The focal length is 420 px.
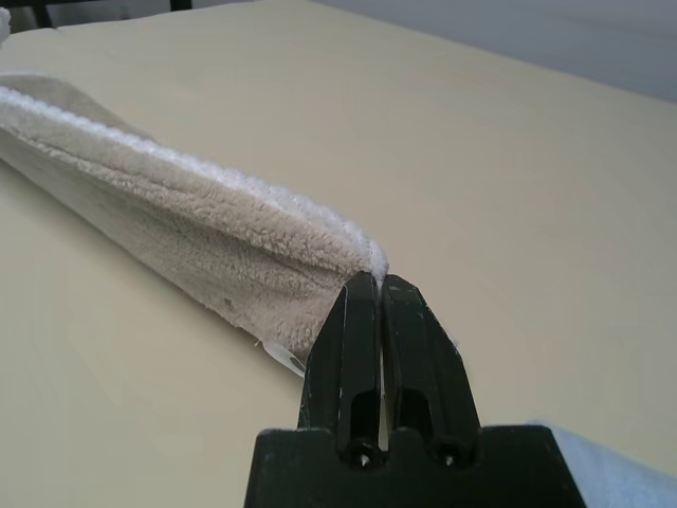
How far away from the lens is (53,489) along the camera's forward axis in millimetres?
194

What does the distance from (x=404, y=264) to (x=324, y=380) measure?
0.280m

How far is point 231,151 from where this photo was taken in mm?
461

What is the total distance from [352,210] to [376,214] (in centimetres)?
2.3

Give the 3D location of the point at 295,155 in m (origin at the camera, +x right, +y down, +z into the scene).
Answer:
(-0.044, -0.113, 0.474)

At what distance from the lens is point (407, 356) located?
0.090m

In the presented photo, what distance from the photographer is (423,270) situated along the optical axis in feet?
1.165

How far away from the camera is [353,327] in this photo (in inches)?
4.01

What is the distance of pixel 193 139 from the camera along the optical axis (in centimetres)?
47.3

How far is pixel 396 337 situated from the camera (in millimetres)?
97

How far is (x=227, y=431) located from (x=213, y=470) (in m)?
0.020

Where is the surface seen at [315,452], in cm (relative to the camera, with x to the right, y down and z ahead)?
(-0.3, 3.0, 6.3)

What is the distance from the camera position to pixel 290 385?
24.4cm

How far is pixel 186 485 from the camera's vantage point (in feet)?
0.673

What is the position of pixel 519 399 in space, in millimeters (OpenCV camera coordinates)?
(122, 95, 271)
